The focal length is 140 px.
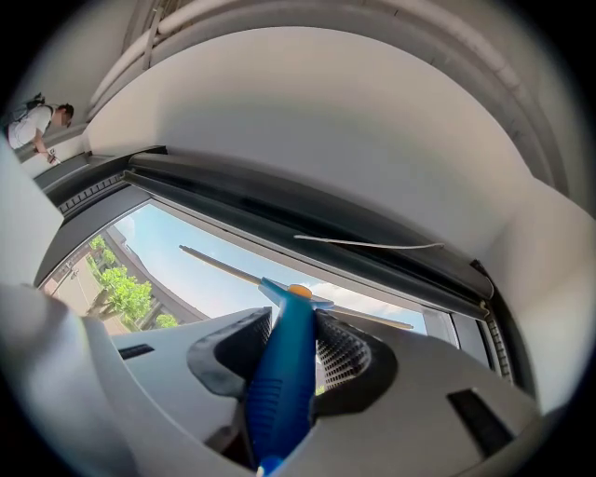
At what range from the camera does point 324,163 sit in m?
0.207

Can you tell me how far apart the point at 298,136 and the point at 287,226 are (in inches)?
6.28

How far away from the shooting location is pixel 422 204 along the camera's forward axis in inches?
7.52

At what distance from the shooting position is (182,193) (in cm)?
14.9

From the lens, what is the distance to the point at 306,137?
19.0 cm

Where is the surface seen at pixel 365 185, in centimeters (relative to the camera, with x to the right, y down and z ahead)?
(11.5, -9.0, 20.9)

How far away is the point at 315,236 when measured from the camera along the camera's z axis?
0.459ft

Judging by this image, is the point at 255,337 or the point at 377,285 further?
the point at 377,285

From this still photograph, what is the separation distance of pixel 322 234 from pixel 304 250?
25 millimetres

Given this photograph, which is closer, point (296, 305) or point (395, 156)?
point (296, 305)

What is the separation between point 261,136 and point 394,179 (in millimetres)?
233

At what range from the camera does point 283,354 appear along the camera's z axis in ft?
0.208

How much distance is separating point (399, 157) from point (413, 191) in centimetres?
6.1

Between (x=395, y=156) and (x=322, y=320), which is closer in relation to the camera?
(x=322, y=320)

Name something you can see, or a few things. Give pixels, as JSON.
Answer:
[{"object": "blade", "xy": [224, 268]}, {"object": "blue handle", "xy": [284, 383]}]

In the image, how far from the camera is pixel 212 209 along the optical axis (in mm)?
143

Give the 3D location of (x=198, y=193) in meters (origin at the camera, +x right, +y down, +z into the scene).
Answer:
(-0.125, -0.061, 0.154)

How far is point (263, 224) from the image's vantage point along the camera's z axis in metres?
0.140
